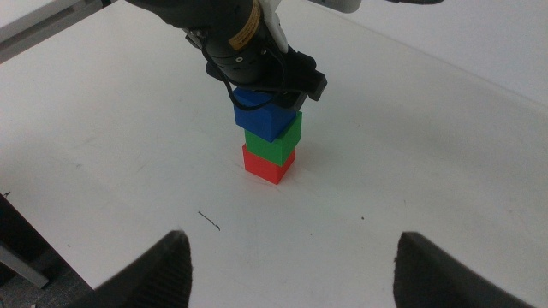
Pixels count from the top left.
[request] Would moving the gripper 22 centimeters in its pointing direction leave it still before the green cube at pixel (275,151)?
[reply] Yes.
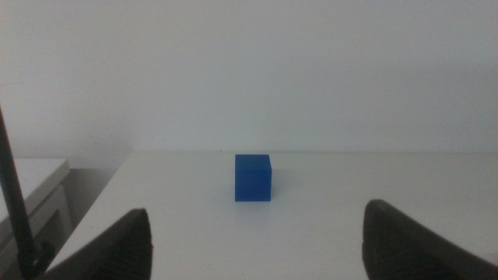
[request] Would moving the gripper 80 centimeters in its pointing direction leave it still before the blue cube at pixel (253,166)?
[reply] No.
